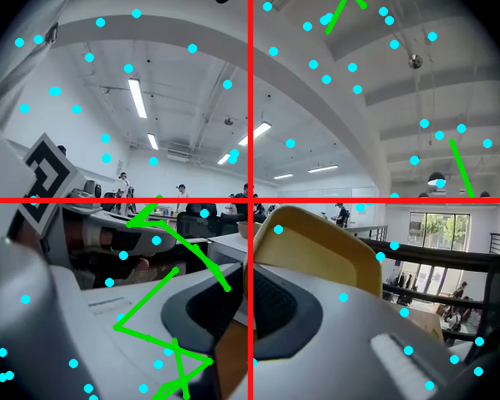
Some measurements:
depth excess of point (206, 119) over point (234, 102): 0.58 metres
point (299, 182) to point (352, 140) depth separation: 4.76 metres
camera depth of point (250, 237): 0.45 metres
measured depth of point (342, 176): 4.63 metres
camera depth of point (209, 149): 5.65 metres
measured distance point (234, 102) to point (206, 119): 1.08 metres
